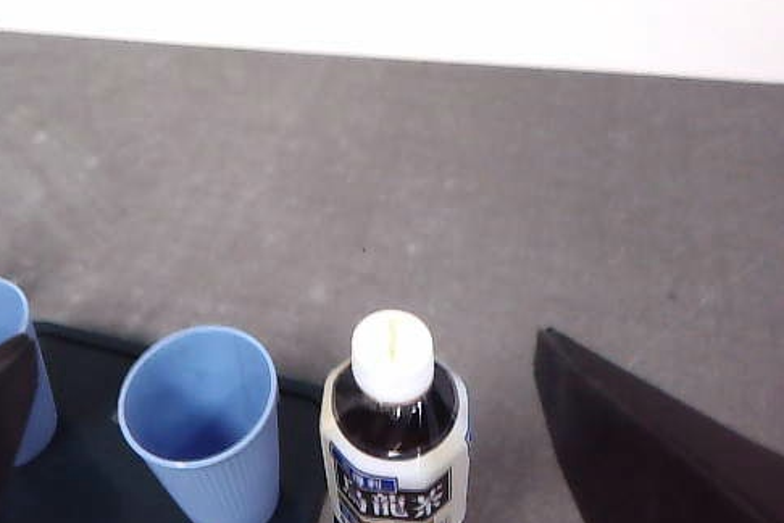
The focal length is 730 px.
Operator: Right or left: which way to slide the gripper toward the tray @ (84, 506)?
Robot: Left.
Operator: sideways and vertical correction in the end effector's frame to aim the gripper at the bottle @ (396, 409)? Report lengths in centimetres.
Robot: 4.1 centimetres right, 11.0 centimetres down.
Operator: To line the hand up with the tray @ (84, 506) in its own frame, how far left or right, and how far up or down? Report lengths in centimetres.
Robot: 12.3 centimetres left, 27.6 centimetres down.
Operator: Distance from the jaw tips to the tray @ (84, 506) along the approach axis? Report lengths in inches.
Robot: Approximately 9.5 inches.
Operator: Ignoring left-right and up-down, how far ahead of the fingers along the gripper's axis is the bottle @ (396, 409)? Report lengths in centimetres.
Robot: Approximately 12.3 centimetres.
